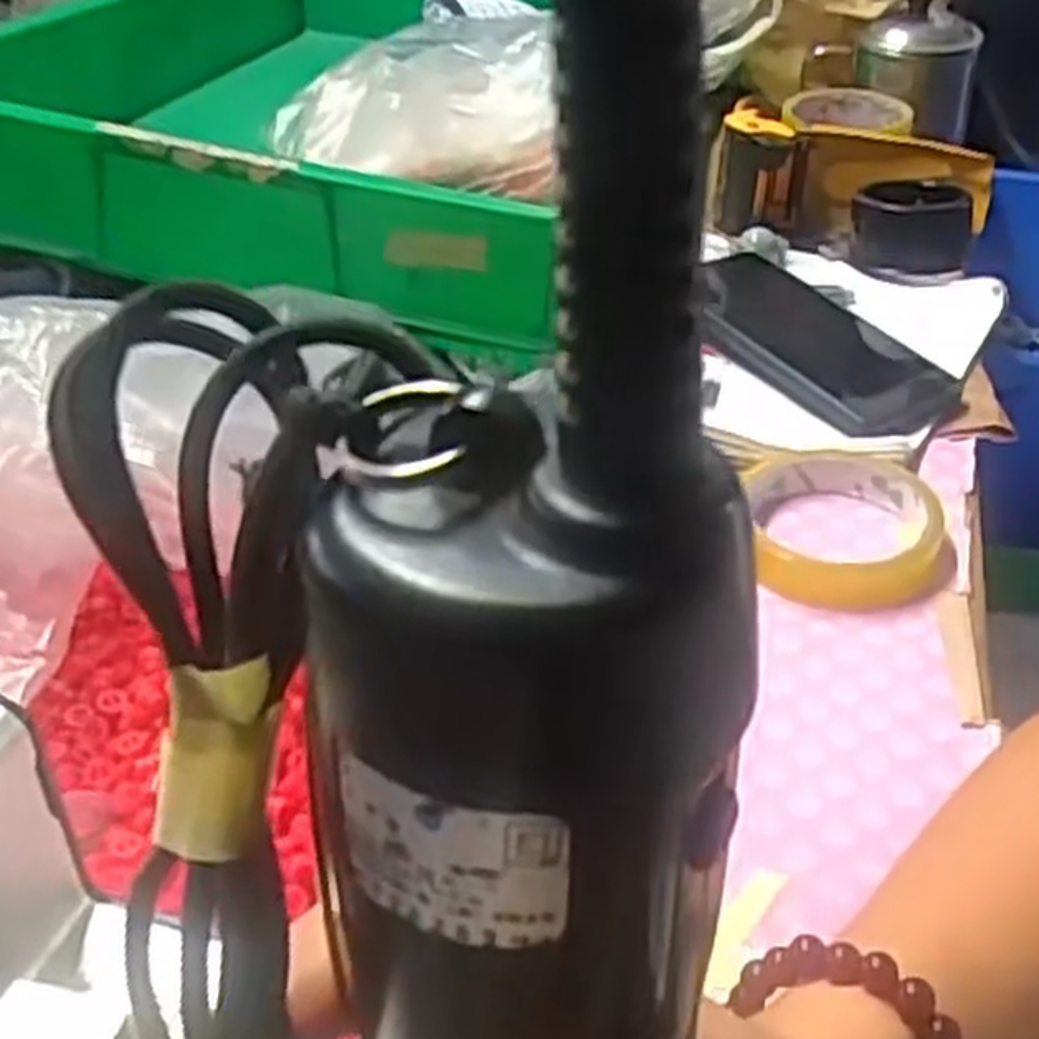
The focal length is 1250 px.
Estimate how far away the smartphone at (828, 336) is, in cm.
64.5
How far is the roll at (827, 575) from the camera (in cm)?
55.4
